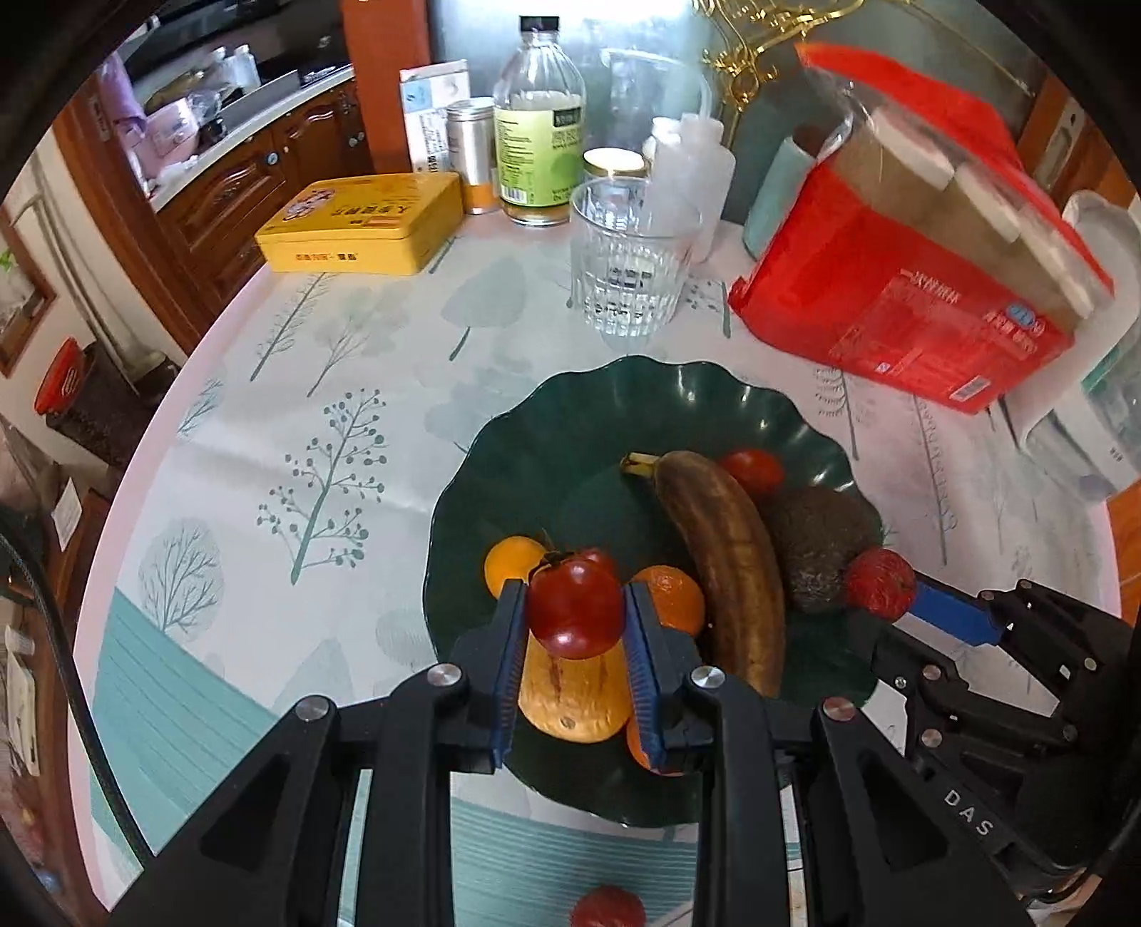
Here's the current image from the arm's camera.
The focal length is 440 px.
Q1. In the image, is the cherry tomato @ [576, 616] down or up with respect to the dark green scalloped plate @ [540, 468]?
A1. down

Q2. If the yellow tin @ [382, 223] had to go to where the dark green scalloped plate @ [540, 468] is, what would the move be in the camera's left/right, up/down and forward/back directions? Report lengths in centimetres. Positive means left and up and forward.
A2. -12.8, -19.1, -4.5

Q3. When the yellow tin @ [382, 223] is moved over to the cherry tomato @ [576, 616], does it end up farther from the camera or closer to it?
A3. closer

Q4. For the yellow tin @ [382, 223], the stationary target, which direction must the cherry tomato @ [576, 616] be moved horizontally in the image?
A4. left

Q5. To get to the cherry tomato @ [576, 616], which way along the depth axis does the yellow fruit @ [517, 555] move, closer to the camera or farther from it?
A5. closer

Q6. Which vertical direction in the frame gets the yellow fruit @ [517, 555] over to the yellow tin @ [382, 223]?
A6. up

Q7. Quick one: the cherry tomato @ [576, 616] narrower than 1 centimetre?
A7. no

